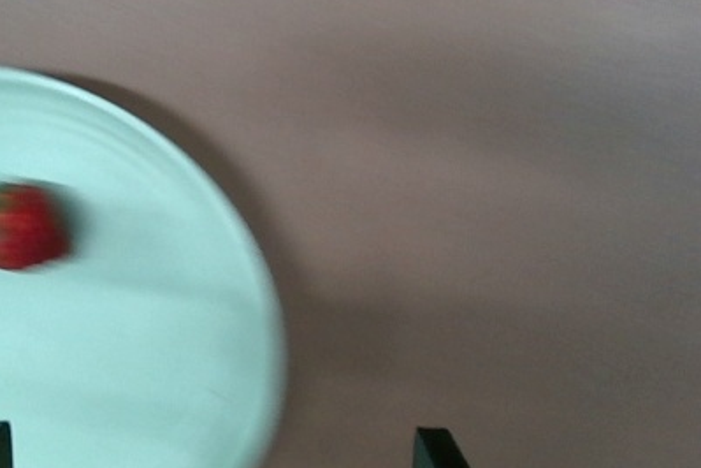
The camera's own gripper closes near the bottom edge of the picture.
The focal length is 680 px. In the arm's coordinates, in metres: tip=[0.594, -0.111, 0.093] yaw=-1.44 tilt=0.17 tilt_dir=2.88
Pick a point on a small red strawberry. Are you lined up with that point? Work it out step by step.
Small red strawberry: at (18, 231)
Where the gripper would land: (243, 322)
Error right in the picture ≈ -0.075 m
Error up in the picture ≈ 0.038 m
Picture right, in the arm's axes = (cos(yaw), sin(yaw)) = (cos(-1.44), sin(-1.44)) = (0.130, -0.991)
Picture up, in the arm's axes = (-sin(yaw), cos(yaw)) = (0.991, 0.130)
Move = error right × picture right + error up × picture up = -0.075 × (0.130, -0.991) + 0.038 × (0.991, 0.130) = (0.028, 0.079) m
Target = tip + move = (0.594, -0.111) + (0.028, 0.079) = (0.622, -0.032) m
Distance to move = √(0.028² + 0.079²) = 0.084 m
Lined up (within 0.02 m)? 0.084 ≥ 0.02, so no
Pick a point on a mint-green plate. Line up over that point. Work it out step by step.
Mint-green plate: at (129, 358)
Where the gripper would land: (243, 322)
Error right in the picture ≈ -0.046 m
Error up in the picture ≈ -0.019 m
Picture right, in the arm's axes = (cos(yaw), sin(yaw)) = (cos(-1.44), sin(-1.44)) = (0.130, -0.991)
Picture up, in the arm's axes = (-sin(yaw), cos(yaw)) = (0.991, 0.130)
Move = error right × picture right + error up × picture up = -0.046 × (0.130, -0.991) + (-0.019) × (0.991, 0.130) = (-0.025, 0.043) m
Target = tip + move = (0.594, -0.111) + (-0.025, 0.043) = (0.569, -0.068) m
Distance to move = √((-0.025)² + 0.043²) = 0.050 m
Lined up before the move (within 0.02 m)? 0.050 ≥ 0.02, so no
